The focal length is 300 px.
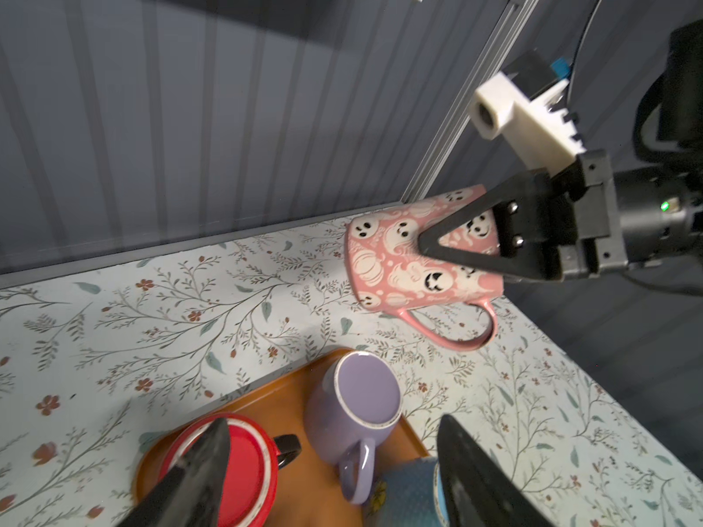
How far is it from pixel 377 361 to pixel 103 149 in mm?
370

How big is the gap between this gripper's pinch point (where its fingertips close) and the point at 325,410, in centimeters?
20.7

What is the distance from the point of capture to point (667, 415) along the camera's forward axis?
0.55 meters

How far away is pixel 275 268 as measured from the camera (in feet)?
1.52

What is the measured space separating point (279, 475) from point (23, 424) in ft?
0.75

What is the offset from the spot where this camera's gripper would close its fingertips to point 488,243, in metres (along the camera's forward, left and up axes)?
(0.121, -0.102, 0.064)

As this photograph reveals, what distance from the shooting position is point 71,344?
0.29m

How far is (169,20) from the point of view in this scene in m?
0.28

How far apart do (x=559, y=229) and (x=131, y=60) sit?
1.277ft

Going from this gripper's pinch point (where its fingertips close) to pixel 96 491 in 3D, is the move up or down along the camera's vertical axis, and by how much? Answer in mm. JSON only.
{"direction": "down", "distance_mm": 125}

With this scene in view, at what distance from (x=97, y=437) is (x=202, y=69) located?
36.2cm

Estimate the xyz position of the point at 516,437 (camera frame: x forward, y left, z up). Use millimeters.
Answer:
(425, -226, -226)

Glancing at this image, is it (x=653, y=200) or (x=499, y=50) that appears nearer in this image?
(x=653, y=200)

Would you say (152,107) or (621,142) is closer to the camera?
(152,107)

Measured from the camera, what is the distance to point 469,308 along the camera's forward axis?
1.891 feet

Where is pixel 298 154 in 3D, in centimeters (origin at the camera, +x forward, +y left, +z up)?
(48.7, 9.0, 16.9)

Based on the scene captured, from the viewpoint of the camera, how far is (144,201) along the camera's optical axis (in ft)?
1.24

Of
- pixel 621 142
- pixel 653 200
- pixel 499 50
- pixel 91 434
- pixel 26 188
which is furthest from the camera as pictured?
pixel 499 50

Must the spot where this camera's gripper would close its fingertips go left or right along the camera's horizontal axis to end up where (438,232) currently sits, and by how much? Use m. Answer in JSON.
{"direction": "right", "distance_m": 0.069}

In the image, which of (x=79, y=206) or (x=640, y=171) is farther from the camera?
(x=79, y=206)

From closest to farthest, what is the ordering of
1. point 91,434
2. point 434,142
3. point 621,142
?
point 91,434
point 621,142
point 434,142

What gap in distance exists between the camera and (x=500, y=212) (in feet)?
0.68

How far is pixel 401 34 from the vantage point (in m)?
0.46

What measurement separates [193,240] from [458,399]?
1.486 ft

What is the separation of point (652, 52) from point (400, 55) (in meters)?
0.37

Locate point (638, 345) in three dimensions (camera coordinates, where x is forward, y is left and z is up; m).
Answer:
(0.554, -0.503, -0.136)

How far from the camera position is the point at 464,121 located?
67.3 cm
